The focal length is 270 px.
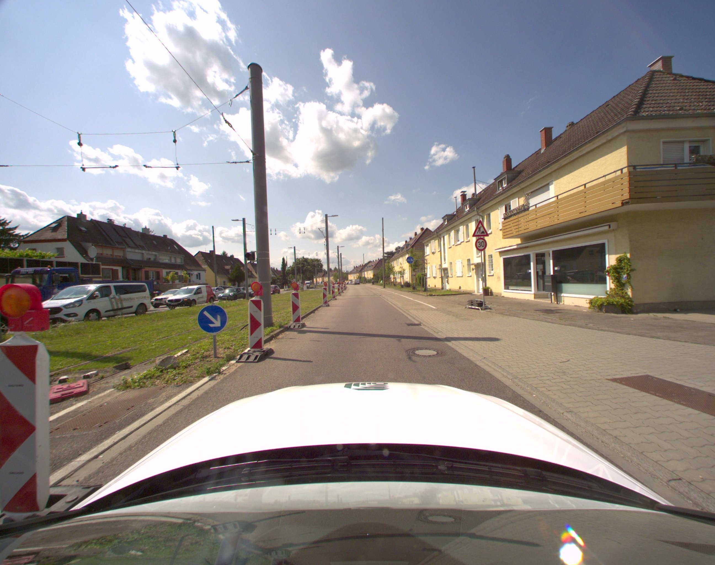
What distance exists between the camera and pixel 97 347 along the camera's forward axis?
24.8ft

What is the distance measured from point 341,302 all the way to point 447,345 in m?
13.6

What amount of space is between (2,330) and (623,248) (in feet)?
68.6

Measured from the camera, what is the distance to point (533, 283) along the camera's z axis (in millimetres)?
14209

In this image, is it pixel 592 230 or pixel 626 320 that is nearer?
pixel 626 320

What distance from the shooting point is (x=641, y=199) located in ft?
26.4

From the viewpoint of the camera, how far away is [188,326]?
1108 cm

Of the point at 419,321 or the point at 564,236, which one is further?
the point at 564,236

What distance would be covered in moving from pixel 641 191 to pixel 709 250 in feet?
13.3

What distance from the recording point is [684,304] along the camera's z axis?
9.12 meters

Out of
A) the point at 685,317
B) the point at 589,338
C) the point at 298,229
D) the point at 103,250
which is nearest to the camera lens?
the point at 589,338

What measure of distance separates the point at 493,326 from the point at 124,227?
52864 millimetres

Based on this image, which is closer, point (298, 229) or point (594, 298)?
point (594, 298)

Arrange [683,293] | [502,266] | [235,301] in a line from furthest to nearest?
[235,301], [502,266], [683,293]

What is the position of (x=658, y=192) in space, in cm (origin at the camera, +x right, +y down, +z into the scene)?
(892, -264, 808)

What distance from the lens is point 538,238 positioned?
13200mm

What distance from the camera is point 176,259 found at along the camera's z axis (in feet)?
154

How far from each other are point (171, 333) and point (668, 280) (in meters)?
17.4

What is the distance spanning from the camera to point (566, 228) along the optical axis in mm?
11814

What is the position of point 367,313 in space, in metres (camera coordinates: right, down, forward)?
(0.21, 1.50, 12.54)

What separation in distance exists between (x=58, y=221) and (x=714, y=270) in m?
54.0

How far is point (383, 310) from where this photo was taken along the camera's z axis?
13.3 metres

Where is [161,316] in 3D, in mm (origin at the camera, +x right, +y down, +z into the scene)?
(-11191, 1940, 14917)
